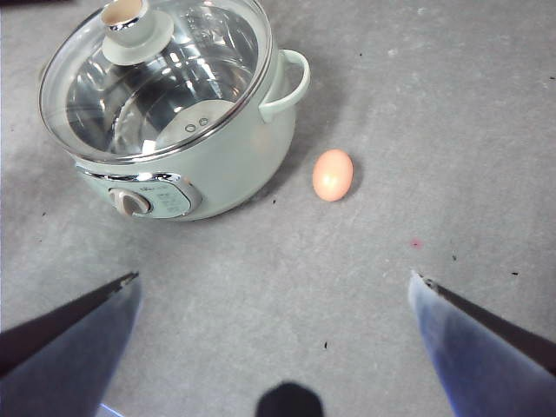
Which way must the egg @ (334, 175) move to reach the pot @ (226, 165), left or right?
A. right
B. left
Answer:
B. left
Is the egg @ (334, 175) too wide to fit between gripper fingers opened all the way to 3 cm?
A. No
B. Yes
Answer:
B. Yes
